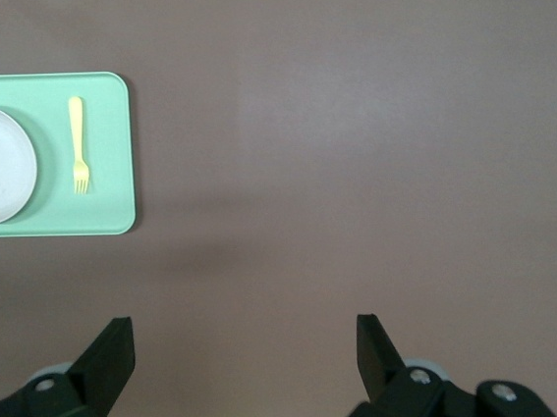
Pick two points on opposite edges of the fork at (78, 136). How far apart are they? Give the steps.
Physical size ~ 15.9 cm
Edges: (76, 96), (82, 193)
Apparent size = sqrt((82 - 76)**2 + (193 - 96)**2) = 97 px
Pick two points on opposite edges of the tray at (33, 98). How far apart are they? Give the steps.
Physical size ~ 26.5 cm
Edges: (41, 75), (44, 235)
Apparent size = sqrt((44 - 41)**2 + (235 - 75)**2) = 160 px
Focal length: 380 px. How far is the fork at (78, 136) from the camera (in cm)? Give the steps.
Depth = focal length * physical size / apparent size = 380 * 15.9 / 97 = 62.3 cm
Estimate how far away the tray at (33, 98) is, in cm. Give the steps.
Depth = focal length * physical size / apparent size = 380 * 26.5 / 160 = 62.9 cm
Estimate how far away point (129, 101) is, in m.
0.616
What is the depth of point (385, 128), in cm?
61.1
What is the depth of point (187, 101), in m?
0.614
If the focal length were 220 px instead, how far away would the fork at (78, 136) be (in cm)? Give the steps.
Depth = focal length * physical size / apparent size = 220 * 15.9 / 97 = 36.1 cm
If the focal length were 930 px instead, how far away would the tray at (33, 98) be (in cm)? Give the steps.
Depth = focal length * physical size / apparent size = 930 * 26.5 / 160 = 154.0 cm
